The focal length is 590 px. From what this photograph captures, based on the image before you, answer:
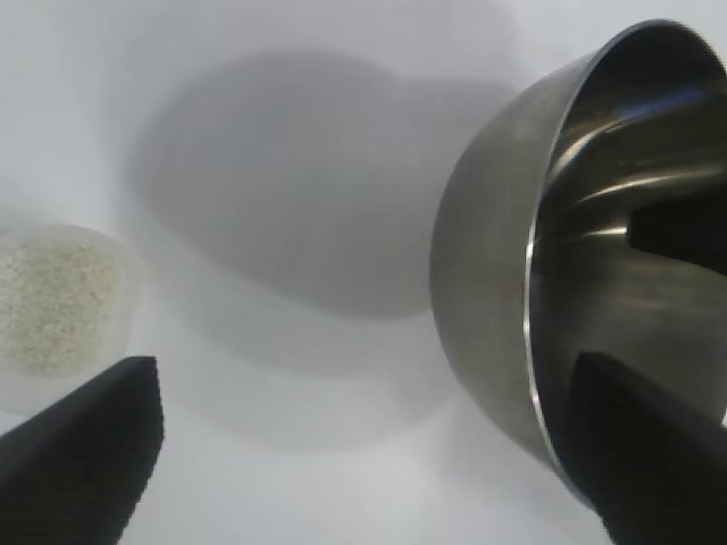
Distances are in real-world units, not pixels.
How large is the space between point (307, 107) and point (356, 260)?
0.317 feet

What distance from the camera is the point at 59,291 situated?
0.959 feet

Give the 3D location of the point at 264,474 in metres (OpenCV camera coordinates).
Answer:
(-0.061, 0.123, 0.335)

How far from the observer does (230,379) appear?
328 millimetres

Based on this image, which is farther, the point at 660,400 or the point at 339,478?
the point at 339,478

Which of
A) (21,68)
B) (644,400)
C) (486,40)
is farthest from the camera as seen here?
(486,40)

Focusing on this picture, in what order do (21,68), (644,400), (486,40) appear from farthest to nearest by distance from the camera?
(486,40), (21,68), (644,400)

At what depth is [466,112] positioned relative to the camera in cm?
39.3

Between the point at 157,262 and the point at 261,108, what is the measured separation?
10.6 centimetres

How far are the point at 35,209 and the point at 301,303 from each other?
0.144 meters

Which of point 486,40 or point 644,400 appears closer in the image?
point 644,400

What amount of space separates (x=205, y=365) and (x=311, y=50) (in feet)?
0.639

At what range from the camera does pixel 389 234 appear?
1.209 feet

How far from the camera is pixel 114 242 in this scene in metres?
0.302

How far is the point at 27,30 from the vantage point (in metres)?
0.288

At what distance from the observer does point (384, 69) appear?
1.224 ft

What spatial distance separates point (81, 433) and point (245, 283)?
9.51 inches

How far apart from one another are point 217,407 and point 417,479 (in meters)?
0.138

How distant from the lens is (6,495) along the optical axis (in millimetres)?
74

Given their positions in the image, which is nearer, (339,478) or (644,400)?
(644,400)

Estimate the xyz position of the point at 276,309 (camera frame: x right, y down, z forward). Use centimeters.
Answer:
(-5.4, 3.0, 33.9)

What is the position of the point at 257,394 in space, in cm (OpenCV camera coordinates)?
(-6.4, 7.8, 33.4)

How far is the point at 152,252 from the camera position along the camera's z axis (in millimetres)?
310
